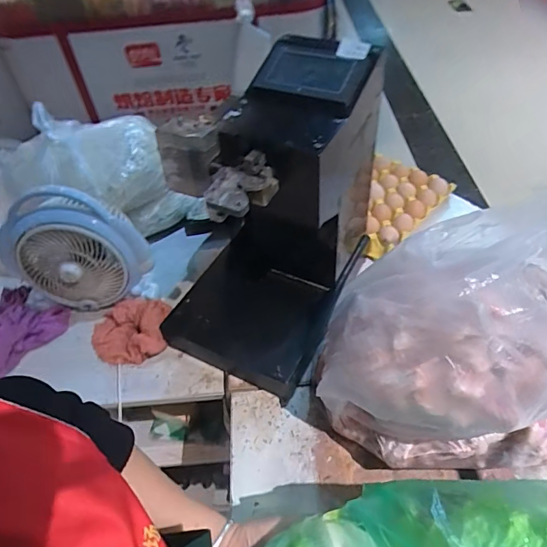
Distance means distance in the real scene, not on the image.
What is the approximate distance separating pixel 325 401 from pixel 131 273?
448mm

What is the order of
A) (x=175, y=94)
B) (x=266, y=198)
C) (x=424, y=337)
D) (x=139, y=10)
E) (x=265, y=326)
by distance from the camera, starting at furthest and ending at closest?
1. (x=175, y=94)
2. (x=139, y=10)
3. (x=265, y=326)
4. (x=266, y=198)
5. (x=424, y=337)

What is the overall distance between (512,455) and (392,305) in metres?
0.26

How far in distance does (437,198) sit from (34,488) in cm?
89.0

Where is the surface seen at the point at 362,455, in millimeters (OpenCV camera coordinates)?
(130, 266, 657)

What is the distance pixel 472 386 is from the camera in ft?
1.51

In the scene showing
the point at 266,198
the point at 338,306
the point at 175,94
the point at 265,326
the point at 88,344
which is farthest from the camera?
the point at 175,94

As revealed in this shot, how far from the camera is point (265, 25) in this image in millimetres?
2021

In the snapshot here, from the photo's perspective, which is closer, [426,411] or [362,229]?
[426,411]

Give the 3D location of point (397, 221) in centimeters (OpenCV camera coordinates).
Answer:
(25.5, -10.6, 92.0)

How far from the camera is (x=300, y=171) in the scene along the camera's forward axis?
54.2 centimetres

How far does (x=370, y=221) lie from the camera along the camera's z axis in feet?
2.94

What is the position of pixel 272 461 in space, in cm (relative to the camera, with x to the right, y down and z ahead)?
(-0.1, 27.9, 66.7)

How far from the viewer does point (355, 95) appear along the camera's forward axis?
0.55 meters

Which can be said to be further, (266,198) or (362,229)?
(362,229)

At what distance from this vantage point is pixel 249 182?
54.4cm

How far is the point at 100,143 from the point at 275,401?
58.6 centimetres

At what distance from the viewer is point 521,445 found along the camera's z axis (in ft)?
1.83

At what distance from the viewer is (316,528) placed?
0.38 m

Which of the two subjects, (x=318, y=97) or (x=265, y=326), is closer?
(x=318, y=97)

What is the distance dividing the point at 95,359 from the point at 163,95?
7.150ft

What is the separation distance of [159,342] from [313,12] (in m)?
1.63

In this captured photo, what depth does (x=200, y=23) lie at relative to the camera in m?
2.14
